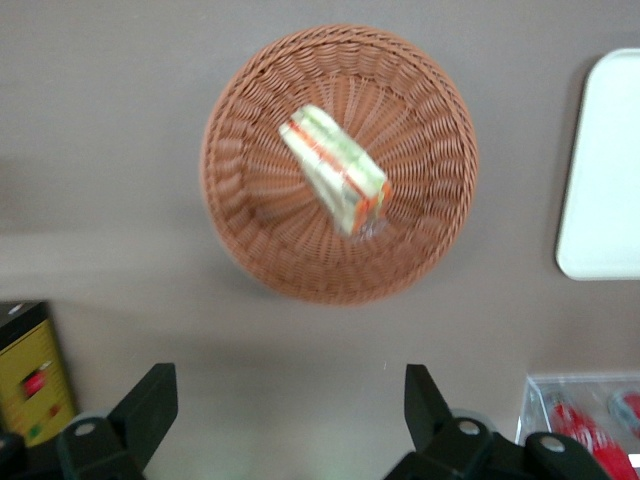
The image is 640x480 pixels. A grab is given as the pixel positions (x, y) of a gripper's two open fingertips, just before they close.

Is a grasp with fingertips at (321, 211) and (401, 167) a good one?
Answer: Yes

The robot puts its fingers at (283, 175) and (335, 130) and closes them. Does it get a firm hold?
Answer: No

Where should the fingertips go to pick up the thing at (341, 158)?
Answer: [[321, 194], [381, 153]]

